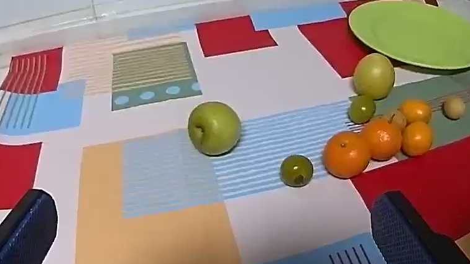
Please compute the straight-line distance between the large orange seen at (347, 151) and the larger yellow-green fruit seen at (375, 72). 12.7 centimeters
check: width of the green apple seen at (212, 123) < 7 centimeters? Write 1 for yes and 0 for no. 1
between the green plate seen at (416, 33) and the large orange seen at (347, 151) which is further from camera The green plate, by depth.
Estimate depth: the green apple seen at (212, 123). Depth: 33.7 centimeters.
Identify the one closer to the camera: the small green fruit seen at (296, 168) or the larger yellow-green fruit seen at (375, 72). The small green fruit is nearer.
